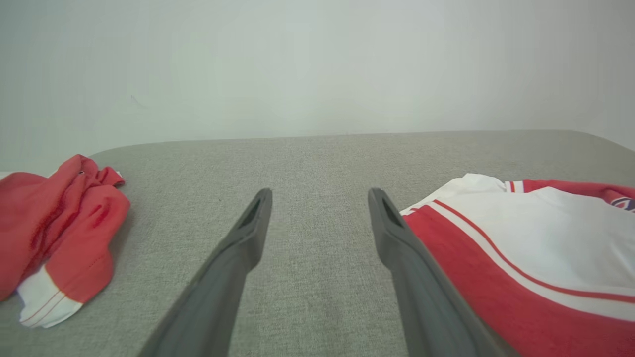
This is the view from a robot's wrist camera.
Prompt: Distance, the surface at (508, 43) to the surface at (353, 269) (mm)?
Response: About 657 mm

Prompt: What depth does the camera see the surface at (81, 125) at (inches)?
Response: About 19.9 in

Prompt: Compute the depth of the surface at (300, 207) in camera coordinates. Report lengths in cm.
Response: About 23.9 cm

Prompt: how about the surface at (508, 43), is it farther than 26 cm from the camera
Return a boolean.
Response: True

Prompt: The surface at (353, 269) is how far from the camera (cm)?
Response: About 18.3 cm

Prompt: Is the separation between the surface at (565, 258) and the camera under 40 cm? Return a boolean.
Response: True

